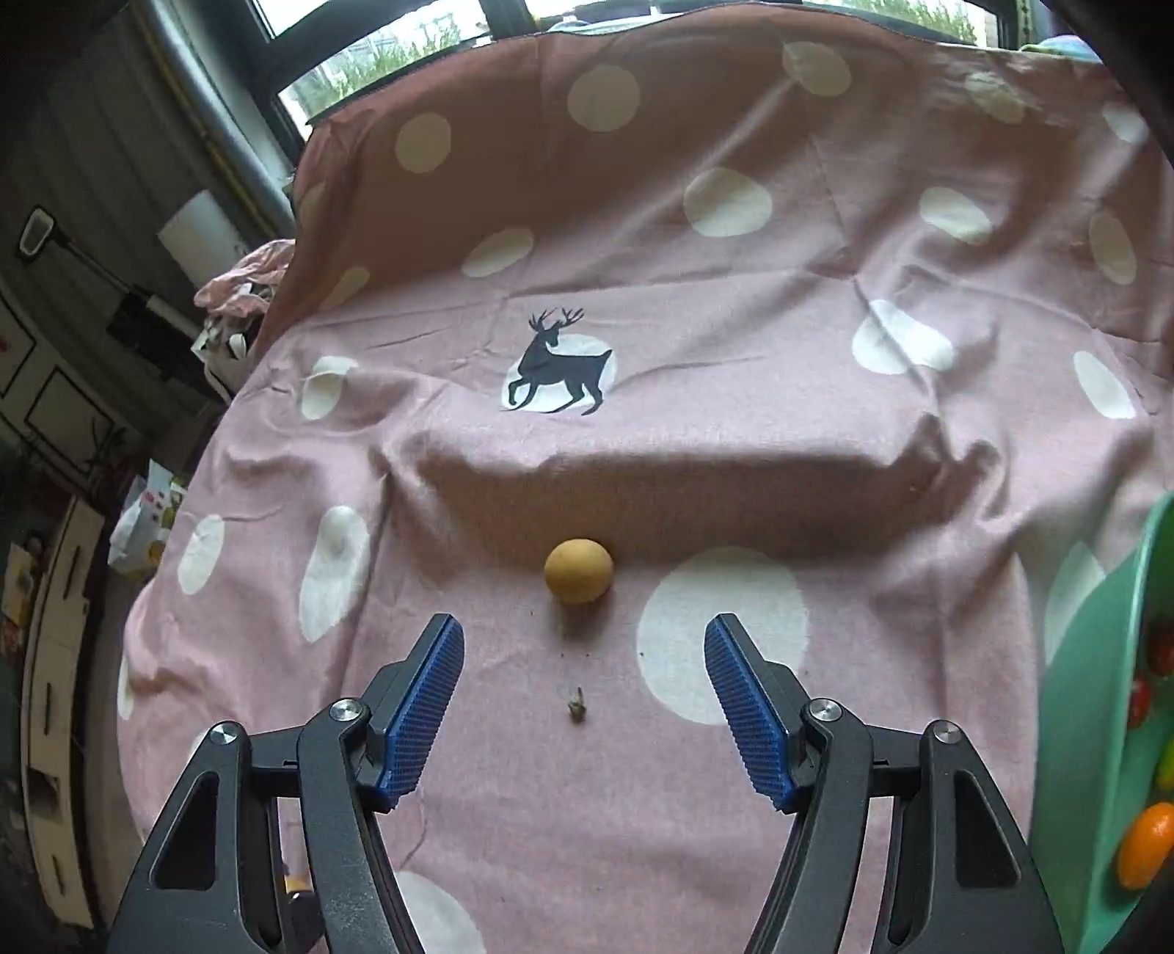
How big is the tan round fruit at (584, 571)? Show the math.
True size ≈ 2.6 cm
Edge pixels: (544, 571), (613, 571)
Apparent size = 613 - 544 = 69 px
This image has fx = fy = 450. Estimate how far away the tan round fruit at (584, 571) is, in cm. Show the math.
Distance from the camera = focal length * true size / apparent size = 450 * 2.6 / 69 = 17.0 cm
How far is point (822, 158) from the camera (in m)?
0.238
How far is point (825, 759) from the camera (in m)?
0.061
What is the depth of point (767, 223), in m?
0.254
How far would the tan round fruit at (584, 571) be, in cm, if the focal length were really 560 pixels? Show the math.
Distance from the camera = focal length * true size / apparent size = 560 * 2.6 / 69 = 21.1 cm
